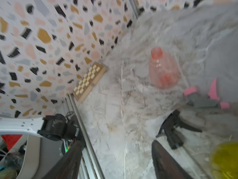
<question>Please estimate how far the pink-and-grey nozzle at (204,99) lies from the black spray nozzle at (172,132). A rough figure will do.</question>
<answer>Looks like 0.11 meters.</answer>
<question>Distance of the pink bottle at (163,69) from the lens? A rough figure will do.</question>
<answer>That's 0.29 meters.</answer>
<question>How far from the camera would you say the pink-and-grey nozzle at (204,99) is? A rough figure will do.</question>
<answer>Looks like 0.26 meters.</answer>
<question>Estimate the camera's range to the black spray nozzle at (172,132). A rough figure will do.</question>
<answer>Its depth is about 0.26 meters.</answer>
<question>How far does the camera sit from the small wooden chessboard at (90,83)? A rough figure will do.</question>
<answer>Roughly 0.57 meters from the viewpoint.</answer>
